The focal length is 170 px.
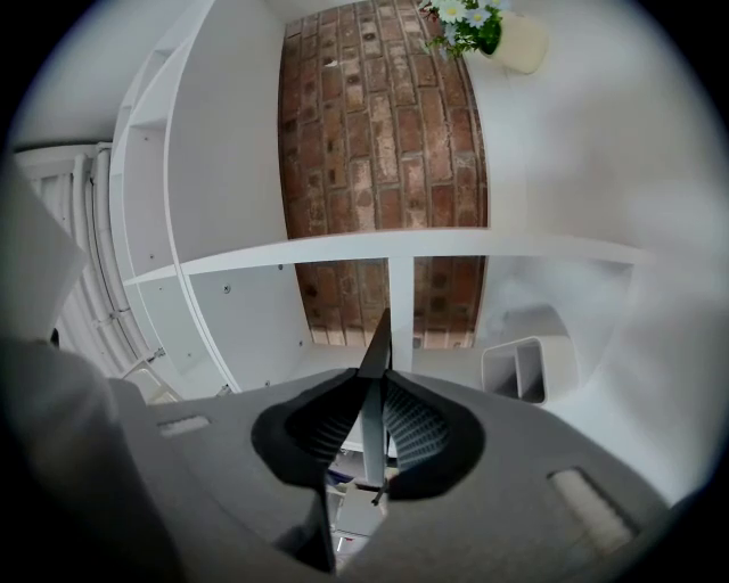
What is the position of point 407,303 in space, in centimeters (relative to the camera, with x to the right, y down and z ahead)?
(2.7, 1.0, 11.3)

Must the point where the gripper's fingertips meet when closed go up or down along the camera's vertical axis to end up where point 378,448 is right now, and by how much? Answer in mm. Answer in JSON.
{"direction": "down", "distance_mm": 69}

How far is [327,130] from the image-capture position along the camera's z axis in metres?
0.334

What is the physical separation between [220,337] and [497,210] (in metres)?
0.513

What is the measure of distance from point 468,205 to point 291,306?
47.1cm

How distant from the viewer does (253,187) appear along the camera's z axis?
265 millimetres

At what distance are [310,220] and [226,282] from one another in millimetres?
278

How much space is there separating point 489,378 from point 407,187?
1.406 ft

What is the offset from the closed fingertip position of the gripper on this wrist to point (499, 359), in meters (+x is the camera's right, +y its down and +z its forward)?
(0.234, 0.069, 0.135)

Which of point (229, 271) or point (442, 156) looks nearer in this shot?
point (229, 271)

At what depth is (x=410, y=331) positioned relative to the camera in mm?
118

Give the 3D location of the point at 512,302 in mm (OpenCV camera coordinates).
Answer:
(298, 29, 293)

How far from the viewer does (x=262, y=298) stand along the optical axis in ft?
0.937

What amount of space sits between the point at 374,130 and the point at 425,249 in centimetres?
41.3

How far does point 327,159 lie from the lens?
36.2 cm

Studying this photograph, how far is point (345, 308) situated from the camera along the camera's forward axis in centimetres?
49.6

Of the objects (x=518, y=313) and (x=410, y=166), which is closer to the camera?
(x=518, y=313)

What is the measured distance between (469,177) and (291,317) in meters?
0.521

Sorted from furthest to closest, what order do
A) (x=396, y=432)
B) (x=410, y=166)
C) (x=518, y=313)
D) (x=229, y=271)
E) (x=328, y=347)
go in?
(x=328, y=347)
(x=410, y=166)
(x=518, y=313)
(x=229, y=271)
(x=396, y=432)

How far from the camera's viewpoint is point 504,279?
0.294 m

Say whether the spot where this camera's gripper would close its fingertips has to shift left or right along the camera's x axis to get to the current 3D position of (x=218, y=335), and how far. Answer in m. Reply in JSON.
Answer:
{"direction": "left", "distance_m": 0.202}

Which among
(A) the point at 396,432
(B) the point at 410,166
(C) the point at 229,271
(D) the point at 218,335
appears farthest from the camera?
(B) the point at 410,166

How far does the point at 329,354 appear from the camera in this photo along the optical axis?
41.0cm

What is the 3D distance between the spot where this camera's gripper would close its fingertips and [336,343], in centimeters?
47.3

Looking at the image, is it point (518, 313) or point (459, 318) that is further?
point (459, 318)

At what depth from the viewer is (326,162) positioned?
1.196ft

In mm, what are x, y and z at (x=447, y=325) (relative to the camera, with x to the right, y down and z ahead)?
(227, 104, 458)
